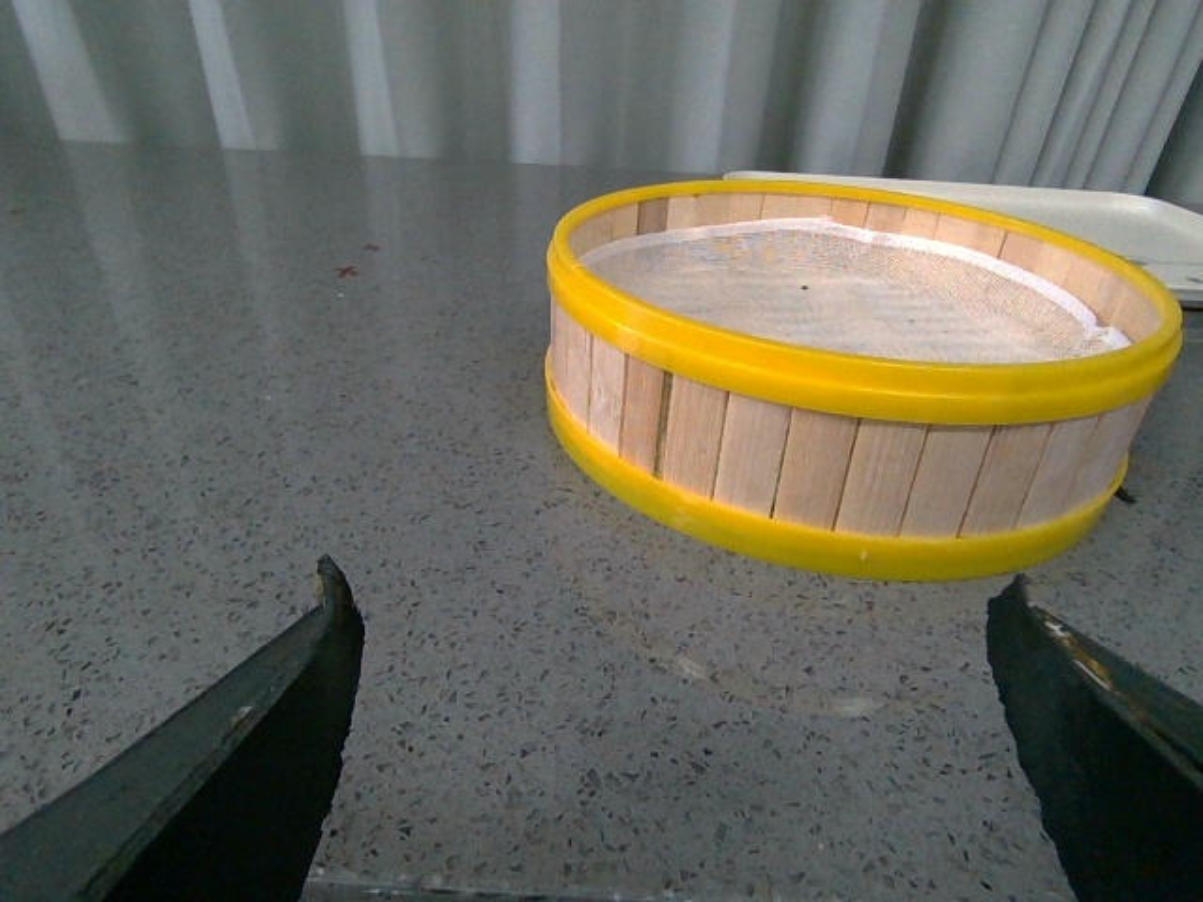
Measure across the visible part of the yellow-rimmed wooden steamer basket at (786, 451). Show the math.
Physical size: about 18.3 cm
Edges: (551, 335), (1138, 425)
Apparent size = sqrt((1138 - 551)^2 + (425 - 335)^2) = 594 px
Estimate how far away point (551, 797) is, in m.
0.154
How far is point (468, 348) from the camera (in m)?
0.347
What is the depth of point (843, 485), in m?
0.203
